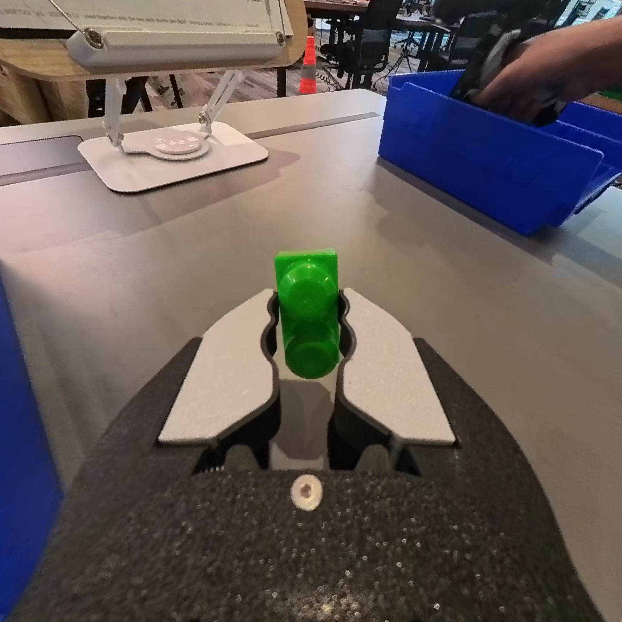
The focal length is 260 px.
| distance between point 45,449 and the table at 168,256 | 6.6 inches |
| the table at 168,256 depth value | 9.9 inches |
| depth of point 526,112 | 12.6 inches |
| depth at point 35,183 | 11.9 inches |
